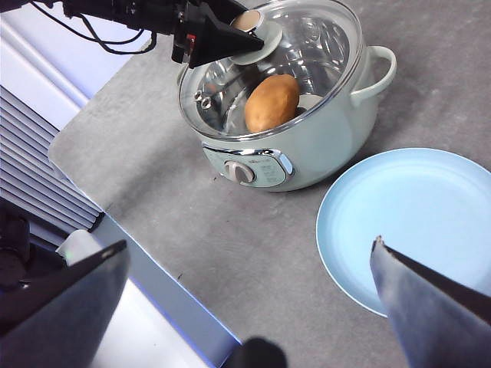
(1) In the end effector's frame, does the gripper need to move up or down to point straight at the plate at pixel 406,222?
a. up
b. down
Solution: b
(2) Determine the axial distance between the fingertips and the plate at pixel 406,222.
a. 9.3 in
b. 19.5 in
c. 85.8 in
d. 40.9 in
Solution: a
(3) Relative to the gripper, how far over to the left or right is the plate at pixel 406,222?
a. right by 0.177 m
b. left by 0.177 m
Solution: a
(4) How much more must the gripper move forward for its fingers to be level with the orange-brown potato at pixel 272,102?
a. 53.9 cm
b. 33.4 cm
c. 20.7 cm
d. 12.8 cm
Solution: b
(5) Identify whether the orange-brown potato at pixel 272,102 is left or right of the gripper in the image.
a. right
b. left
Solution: a
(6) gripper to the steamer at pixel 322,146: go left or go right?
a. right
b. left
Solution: a
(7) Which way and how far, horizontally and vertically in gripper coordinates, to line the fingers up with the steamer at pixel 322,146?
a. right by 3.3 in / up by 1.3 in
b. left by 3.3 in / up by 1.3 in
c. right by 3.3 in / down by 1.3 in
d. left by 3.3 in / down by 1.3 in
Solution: c
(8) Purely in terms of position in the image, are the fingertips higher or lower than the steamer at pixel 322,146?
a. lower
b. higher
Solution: a
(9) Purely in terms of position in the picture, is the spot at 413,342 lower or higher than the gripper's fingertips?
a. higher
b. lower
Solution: b
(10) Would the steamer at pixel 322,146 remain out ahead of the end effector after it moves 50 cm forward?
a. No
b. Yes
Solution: a
